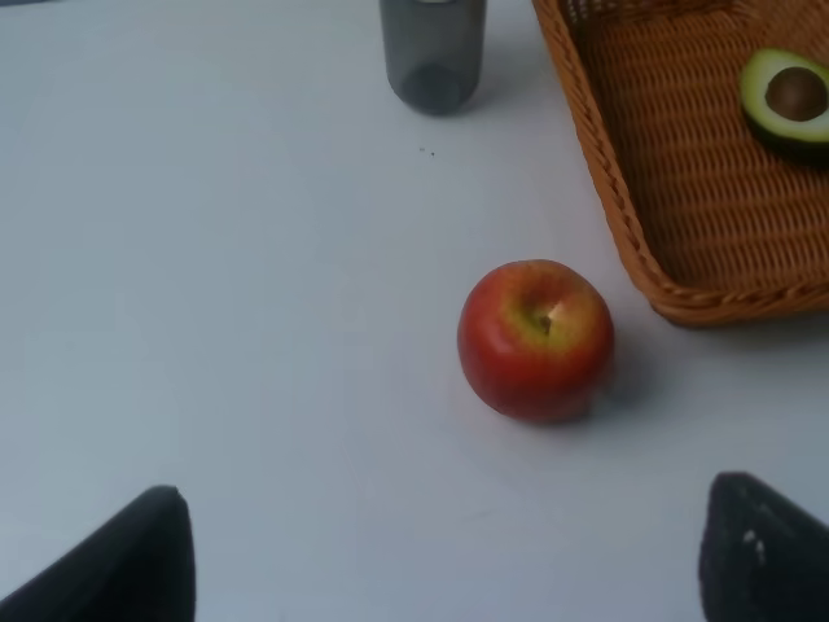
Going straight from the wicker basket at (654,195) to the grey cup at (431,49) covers 16 cm.
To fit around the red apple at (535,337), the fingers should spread 8 cm.
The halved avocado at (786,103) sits 47 cm from the camera.
